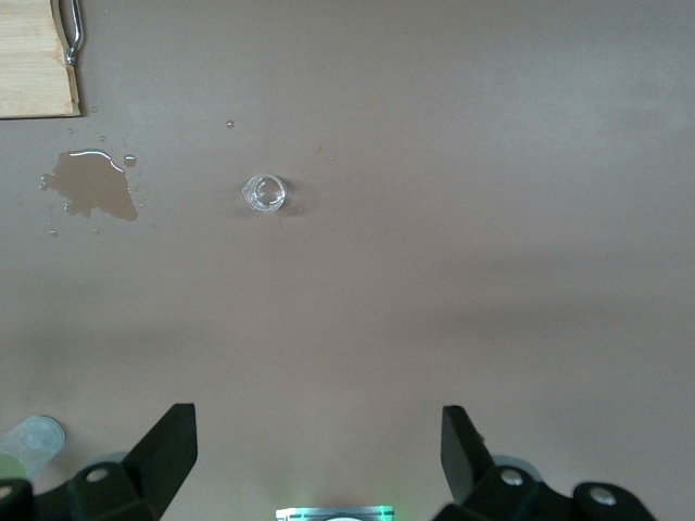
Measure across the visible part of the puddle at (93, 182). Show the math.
True size ≈ 11.6 cm
Endpoints: (41, 178), (127, 186)
Apparent size = √((127 − 41)² + (186 − 178)²) = 86 px
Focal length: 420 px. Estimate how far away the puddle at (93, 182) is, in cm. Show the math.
Depth = focal length × true size / apparent size = 420 × 11.6 / 86 = 56.7 cm
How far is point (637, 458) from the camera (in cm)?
68.8
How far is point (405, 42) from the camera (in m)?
0.54
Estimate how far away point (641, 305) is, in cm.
62.7
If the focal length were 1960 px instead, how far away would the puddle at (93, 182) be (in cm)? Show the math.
Depth = focal length × true size / apparent size = 1960 × 11.6 / 86 = 264.4 cm
